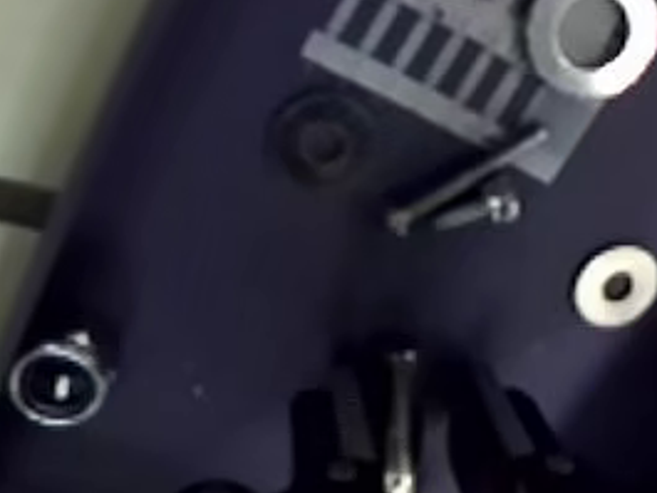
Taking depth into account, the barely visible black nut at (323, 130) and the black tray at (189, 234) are 1.2 in apart.
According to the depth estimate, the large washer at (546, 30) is 5.9 in from the camera.
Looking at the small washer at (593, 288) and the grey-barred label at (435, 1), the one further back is the small washer.
